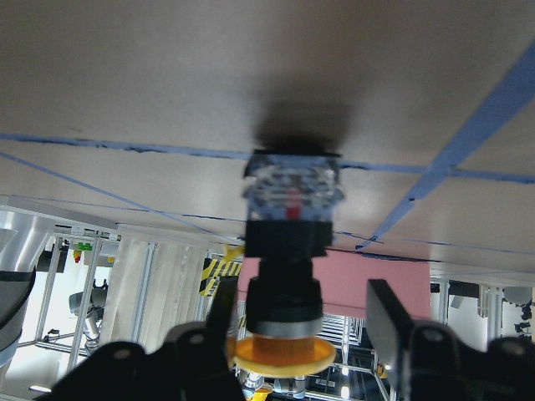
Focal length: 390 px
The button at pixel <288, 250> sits 2.4 cm from the gripper's fingertips.
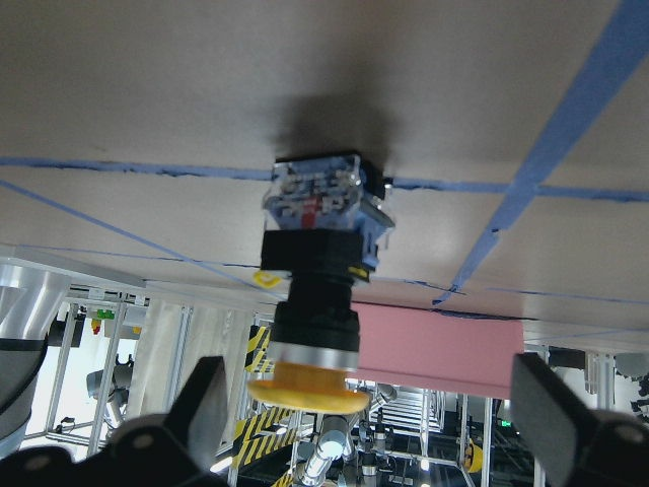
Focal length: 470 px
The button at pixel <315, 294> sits 2.8 cm from the gripper's fingertips.
